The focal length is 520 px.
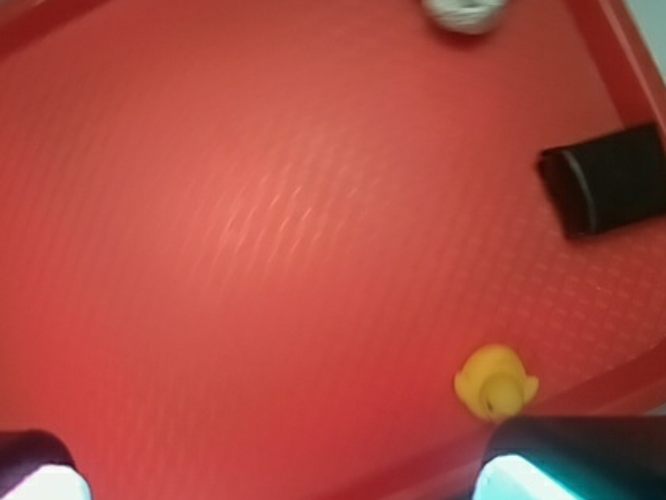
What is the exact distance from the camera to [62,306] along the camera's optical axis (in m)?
0.246

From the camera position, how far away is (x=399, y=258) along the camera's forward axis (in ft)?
0.852

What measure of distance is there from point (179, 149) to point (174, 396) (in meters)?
0.122

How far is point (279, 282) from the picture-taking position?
254 mm

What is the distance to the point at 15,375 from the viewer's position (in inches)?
9.59

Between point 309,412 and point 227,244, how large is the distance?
9.1 cm

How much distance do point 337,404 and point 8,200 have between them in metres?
0.195

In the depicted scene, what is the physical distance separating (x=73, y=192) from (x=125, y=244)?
38 mm

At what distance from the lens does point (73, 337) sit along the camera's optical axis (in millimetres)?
246

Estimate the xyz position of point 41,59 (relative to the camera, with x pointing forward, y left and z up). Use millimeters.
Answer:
(251, 147, 99)

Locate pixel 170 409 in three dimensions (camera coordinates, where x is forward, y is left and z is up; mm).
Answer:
(247, 80, -78)

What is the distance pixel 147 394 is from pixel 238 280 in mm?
73

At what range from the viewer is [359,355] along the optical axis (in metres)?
0.255

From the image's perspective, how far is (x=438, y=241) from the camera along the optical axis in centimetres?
26.1

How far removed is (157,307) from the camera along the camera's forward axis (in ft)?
0.818

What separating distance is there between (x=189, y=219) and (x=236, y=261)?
3.2 cm

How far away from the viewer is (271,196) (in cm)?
25.6

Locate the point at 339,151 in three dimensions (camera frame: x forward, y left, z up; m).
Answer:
(0.261, -0.003, 0.048)
